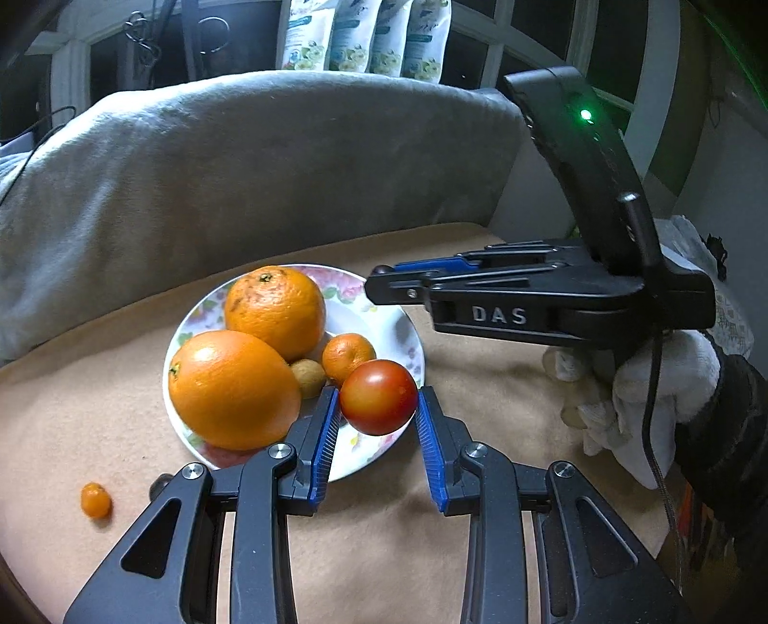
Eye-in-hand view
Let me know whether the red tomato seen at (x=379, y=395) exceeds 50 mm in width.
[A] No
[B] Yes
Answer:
[A]
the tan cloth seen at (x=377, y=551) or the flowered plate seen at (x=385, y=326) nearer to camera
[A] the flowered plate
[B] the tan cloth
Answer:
[B]
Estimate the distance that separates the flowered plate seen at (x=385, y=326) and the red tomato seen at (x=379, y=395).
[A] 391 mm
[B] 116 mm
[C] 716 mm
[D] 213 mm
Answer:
[B]
